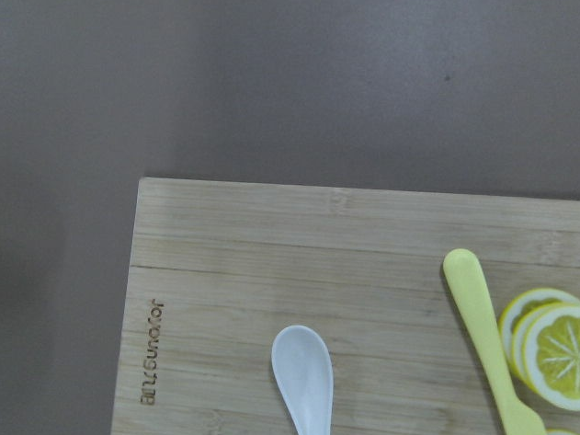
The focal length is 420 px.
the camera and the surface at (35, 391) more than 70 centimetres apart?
no
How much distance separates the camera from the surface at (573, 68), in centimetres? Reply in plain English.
Along the camera's viewing axis, the surface at (573, 68) is 28.8 centimetres out.
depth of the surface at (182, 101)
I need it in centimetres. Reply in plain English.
The estimated depth of the surface at (182, 101) from the camera is 32.2 centimetres.
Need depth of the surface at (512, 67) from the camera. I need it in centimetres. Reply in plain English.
The range from the camera to the surface at (512, 67) is 29.4 centimetres.
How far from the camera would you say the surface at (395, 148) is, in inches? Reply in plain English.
The range from the camera to the surface at (395, 148) is 11.7 inches.
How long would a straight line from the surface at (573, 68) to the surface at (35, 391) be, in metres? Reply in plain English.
A straight line from the surface at (573, 68) to the surface at (35, 391) would be 0.446 metres long.
